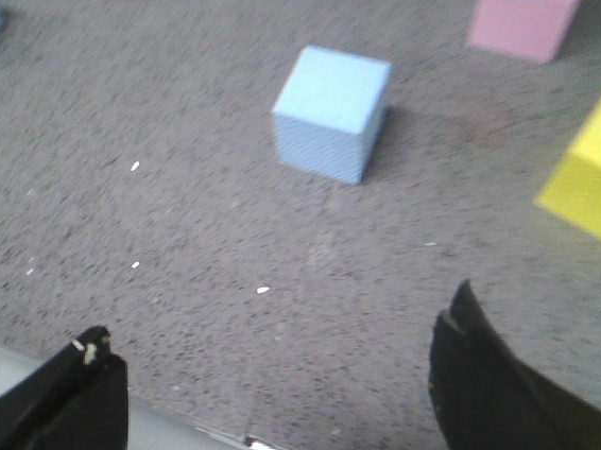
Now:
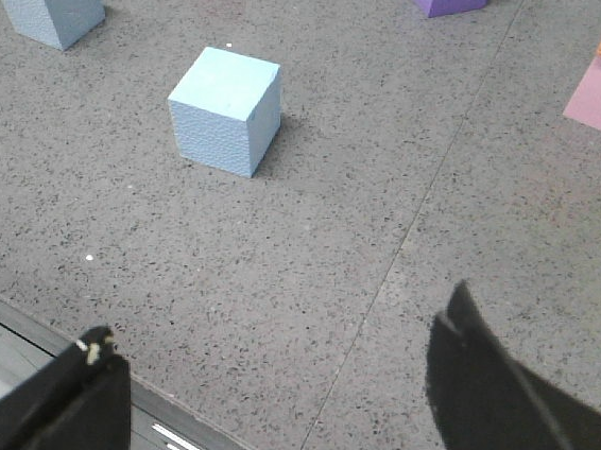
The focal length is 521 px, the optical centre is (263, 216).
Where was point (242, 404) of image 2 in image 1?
[193, 387]
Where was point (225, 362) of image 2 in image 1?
[173, 351]
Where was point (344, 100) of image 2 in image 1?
[256, 66]
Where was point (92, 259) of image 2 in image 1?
[32, 276]
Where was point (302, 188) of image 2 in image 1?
[225, 166]
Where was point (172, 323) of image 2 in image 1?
[118, 323]
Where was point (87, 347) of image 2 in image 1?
on the gripper
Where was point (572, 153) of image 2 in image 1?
[481, 80]
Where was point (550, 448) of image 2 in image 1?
on the gripper
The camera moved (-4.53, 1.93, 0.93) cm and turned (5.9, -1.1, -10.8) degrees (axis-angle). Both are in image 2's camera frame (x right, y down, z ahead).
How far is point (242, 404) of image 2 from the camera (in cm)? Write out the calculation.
In image 1: (193, 387)
Lens distortion: small
Corrected for the turn = (193, 387) rotated by (-5.9, 1.1, 10.8) degrees = (164, 432)
Parallax in x = 164 - 242 = -78 px
Pixels from centre = 164 - 263 = -99 px
Depth = (focal length · move right - pixels from centre · move ahead) / parallax = (521 · (-4.53) - (-99) · 0.93) / (-78) = (-2360.13 - (-92.07)) / (-78) = -2268.06 / (-78) = 29.1 cm
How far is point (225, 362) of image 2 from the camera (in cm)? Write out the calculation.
In image 1: (173, 351)
Lens distortion: small
Corrected for the turn = (173, 351) rotated by (-5.9, 1.1, 10.8) degrees = (151, 390)
Parallax in x = 151 - 225 = -74 px
Pixels from centre = 151 - 263 = -112 px
Depth = (focal length · move right - pixels from centre · move ahead) / parallax = (521 · (-4.53) - (-112) · 0.93) / (-74) = (-2360.13 - (-104.16)) / (-74) = -2255.97 / (-74) = 30.5 cm
